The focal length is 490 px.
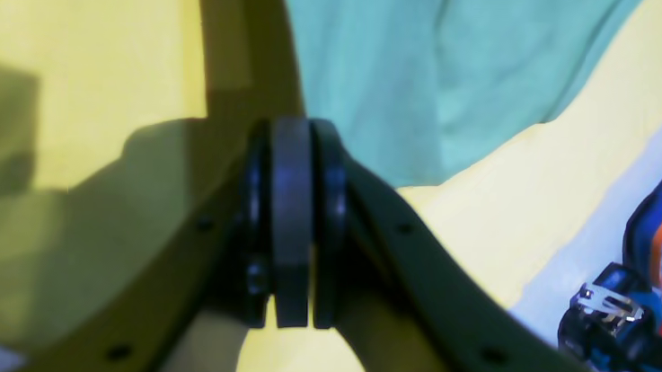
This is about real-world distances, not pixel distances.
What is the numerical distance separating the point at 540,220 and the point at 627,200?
0.136 metres

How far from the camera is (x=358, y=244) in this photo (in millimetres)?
86

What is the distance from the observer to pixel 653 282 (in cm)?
45.5

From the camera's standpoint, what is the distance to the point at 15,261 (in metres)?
0.131

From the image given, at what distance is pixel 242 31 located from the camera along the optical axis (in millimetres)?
135

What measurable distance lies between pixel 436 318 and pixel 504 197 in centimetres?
22.9

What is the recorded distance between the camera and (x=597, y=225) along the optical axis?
15.36 inches

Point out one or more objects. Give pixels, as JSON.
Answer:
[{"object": "T-shirt", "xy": [459, 4]}]

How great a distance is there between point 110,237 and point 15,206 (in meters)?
0.028

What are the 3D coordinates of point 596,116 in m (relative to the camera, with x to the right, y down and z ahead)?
(0.161, -0.043, 0.310)

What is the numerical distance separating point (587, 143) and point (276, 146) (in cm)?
27.9

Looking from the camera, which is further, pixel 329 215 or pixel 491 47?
pixel 491 47

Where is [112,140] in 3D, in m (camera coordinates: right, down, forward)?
(-0.061, -0.013, 0.133)

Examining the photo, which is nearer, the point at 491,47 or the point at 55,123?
the point at 55,123

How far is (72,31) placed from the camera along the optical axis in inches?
4.57

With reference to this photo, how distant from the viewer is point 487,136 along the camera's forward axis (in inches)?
9.36

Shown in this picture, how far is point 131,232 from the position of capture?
0.145 meters
